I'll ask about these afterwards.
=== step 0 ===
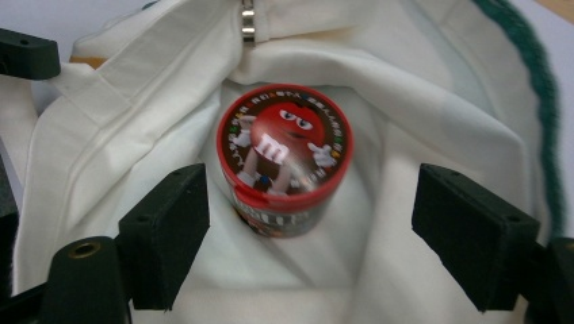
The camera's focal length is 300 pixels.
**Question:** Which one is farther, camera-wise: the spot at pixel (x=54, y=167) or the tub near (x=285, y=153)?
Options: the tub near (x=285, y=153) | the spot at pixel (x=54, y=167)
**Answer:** the spot at pixel (x=54, y=167)

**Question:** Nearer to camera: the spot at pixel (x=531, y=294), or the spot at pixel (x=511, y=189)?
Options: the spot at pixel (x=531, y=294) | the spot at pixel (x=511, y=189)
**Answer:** the spot at pixel (x=531, y=294)

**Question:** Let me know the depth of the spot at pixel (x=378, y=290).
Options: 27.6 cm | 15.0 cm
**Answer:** 15.0 cm

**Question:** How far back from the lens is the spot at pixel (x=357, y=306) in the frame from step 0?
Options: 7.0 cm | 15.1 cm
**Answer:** 15.1 cm

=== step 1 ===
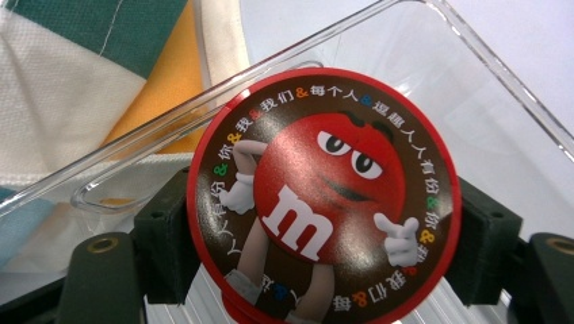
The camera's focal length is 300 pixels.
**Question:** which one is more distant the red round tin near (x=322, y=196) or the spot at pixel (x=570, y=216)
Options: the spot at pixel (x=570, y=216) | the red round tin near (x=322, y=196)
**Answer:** the spot at pixel (x=570, y=216)

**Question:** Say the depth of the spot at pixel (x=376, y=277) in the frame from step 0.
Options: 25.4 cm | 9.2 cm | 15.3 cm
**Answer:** 15.3 cm

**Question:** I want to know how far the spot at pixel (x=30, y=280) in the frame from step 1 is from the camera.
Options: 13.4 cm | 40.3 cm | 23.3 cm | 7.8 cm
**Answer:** 13.4 cm

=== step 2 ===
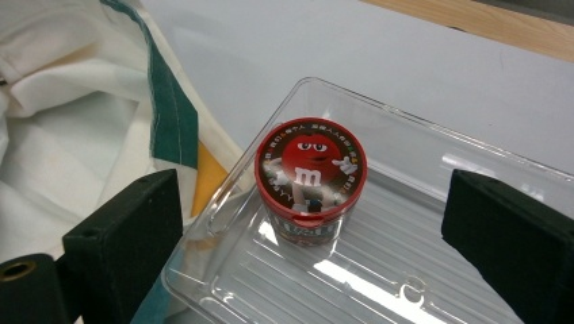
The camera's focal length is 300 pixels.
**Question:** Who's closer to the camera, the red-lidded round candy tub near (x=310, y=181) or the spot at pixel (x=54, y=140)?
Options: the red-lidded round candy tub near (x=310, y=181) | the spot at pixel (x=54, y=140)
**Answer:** the red-lidded round candy tub near (x=310, y=181)

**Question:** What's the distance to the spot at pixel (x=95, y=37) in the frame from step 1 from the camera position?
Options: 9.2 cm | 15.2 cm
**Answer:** 9.2 cm

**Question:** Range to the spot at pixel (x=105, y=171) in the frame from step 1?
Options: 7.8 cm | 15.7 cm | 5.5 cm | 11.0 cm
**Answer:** 7.8 cm

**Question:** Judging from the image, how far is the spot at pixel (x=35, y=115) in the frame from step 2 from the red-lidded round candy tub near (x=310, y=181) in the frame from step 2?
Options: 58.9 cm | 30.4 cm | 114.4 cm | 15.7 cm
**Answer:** 30.4 cm

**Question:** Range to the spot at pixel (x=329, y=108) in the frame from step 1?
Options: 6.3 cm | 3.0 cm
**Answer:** 6.3 cm

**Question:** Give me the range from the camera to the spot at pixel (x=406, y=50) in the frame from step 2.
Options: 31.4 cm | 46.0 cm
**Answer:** 31.4 cm

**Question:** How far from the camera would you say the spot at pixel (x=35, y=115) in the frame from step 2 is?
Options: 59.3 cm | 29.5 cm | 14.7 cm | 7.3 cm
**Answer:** 29.5 cm

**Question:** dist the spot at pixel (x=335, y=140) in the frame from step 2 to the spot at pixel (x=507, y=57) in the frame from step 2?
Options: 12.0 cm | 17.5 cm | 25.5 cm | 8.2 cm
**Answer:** 25.5 cm

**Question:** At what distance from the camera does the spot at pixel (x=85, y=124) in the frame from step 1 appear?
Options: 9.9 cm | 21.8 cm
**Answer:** 9.9 cm

